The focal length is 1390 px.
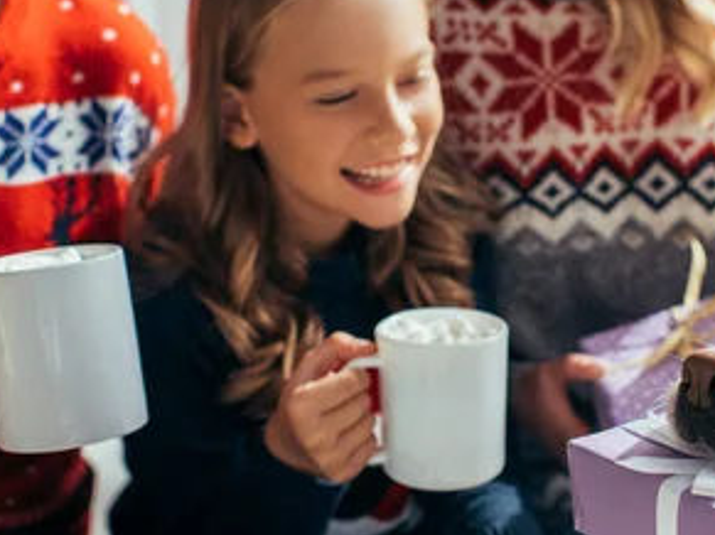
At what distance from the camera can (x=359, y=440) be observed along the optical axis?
122 cm

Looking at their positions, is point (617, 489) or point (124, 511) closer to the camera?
point (617, 489)

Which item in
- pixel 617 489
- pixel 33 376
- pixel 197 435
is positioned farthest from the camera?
pixel 197 435

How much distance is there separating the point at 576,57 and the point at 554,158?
0.40 feet

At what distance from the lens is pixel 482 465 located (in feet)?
3.92

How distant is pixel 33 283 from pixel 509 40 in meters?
0.75

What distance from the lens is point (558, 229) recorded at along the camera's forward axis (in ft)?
5.18

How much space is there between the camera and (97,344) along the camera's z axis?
1.07 m

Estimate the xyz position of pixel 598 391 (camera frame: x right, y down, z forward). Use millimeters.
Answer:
(241, 125, 1379)

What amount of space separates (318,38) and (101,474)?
1.15 m

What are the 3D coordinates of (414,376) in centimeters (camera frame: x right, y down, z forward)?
(5, 9, 114)

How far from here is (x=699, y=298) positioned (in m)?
1.58

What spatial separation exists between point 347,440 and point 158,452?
0.92 ft

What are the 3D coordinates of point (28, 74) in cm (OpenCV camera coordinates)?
(-33, -20, 143)

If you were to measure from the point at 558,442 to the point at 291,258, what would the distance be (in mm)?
352

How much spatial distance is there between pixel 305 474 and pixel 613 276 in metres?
0.48

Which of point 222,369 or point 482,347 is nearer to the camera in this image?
point 482,347

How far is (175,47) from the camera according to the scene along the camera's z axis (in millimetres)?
2447

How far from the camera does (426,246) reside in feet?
4.96

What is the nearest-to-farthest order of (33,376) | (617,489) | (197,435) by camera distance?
1. (617,489)
2. (33,376)
3. (197,435)

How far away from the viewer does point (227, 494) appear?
137cm

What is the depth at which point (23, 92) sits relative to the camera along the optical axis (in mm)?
1427

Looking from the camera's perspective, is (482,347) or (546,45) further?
(546,45)
